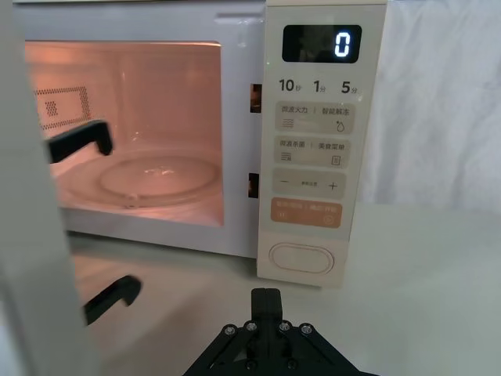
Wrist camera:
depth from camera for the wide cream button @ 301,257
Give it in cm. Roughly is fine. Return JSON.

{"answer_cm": 28}

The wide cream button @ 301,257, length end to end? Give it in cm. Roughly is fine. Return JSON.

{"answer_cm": 6}

